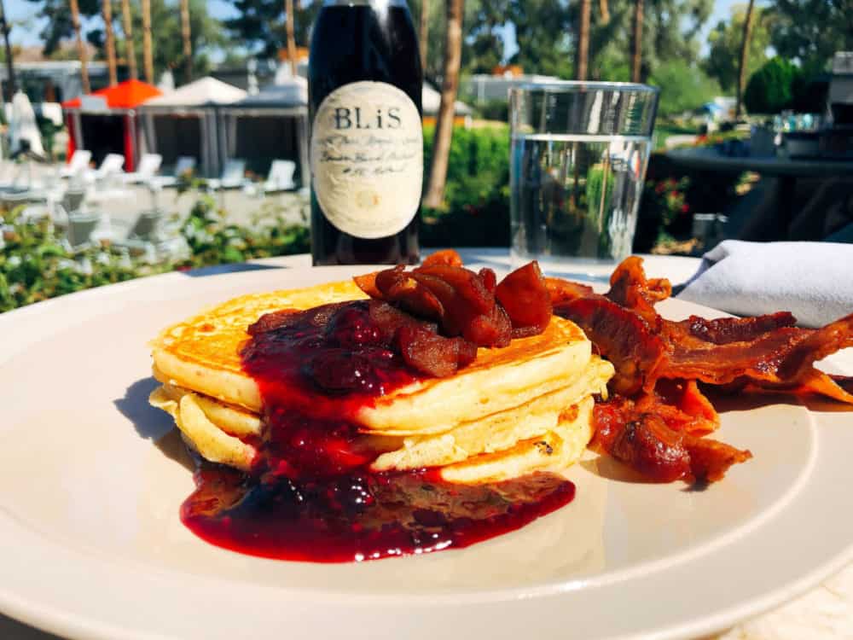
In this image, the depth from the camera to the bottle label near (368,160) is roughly 0.536 meters.
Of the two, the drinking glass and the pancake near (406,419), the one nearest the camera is the pancake.
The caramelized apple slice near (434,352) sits 0.350 meters from the camera.
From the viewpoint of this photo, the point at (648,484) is 0.338 meters away.
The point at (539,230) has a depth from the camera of 0.579 meters.
